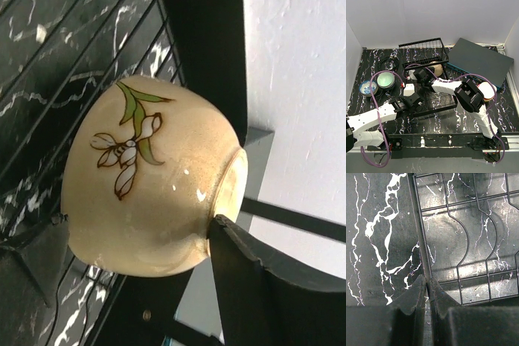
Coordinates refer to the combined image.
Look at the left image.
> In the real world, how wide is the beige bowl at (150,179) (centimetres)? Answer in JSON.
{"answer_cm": 8.8}
